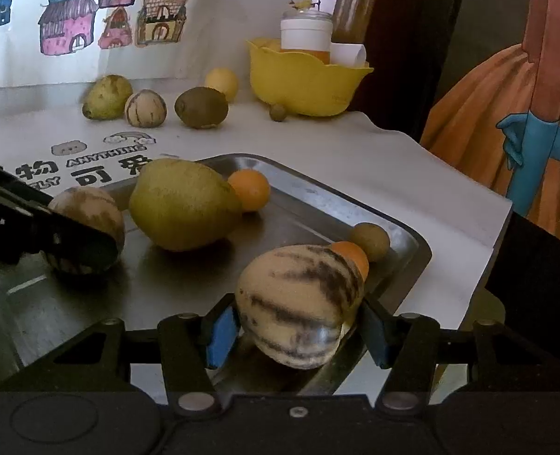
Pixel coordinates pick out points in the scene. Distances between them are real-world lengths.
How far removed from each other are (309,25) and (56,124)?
1.226ft

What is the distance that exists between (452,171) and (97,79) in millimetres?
517

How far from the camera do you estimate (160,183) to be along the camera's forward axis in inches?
7.34

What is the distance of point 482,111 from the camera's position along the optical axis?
2.052 ft

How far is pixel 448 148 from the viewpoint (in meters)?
0.71

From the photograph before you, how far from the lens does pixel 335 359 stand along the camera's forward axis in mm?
145

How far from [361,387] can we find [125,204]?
0.639 ft

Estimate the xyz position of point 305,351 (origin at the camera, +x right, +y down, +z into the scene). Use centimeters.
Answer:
(0.8, 4.2, 11.1)

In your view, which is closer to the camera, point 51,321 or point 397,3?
point 51,321

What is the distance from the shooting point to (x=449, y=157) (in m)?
0.71

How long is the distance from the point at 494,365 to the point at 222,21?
0.57 m

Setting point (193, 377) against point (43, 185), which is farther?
point (43, 185)

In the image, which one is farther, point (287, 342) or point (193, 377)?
point (287, 342)

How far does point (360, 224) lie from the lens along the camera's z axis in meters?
0.23

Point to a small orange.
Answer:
(353, 255)

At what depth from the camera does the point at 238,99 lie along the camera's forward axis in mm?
539

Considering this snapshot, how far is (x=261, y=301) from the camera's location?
0.376 feet

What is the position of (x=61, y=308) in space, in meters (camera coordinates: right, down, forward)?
(-0.115, 0.043, 0.153)
